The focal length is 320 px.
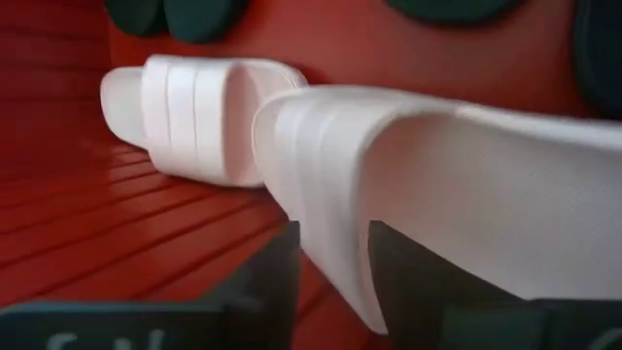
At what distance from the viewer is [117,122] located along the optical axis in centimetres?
32.5

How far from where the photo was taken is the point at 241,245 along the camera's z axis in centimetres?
18.6

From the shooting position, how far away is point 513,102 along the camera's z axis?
0.160m

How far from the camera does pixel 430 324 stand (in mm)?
65

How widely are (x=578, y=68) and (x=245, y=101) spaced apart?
0.610 ft

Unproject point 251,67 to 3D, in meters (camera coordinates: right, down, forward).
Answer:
(-0.040, -0.076, 0.220)

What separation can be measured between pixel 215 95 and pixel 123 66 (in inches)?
8.15

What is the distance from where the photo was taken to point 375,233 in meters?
0.097

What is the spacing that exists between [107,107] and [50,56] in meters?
0.073

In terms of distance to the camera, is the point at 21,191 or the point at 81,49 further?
the point at 81,49

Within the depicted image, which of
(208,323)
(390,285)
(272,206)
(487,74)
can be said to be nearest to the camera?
(208,323)

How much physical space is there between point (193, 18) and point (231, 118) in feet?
0.307

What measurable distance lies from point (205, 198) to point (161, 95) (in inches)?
3.29

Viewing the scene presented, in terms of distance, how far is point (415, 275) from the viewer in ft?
0.232

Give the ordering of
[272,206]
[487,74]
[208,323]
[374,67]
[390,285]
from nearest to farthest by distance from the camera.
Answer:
[208,323] → [390,285] → [487,74] → [374,67] → [272,206]

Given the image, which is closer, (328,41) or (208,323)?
(208,323)

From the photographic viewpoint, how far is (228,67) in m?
0.217

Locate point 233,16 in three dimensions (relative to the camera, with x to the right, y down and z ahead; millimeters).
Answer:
(-57, -123, 240)

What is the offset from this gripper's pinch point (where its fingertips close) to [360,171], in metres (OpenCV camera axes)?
(0.008, -0.021, 0.003)

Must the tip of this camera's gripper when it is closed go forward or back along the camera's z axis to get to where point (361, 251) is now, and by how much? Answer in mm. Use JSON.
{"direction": "forward", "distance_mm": 20}

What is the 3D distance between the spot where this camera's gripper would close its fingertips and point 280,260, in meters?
0.038

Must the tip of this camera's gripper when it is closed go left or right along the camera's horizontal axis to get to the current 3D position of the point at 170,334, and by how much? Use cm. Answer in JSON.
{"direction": "left", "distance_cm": 2.6}

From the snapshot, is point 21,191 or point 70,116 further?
point 70,116

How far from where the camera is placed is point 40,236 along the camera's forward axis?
0.176 m

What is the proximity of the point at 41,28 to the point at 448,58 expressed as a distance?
37.4 centimetres

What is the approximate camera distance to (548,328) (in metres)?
0.037

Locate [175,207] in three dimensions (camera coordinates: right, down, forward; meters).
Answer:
(-0.093, 0.021, 0.221)
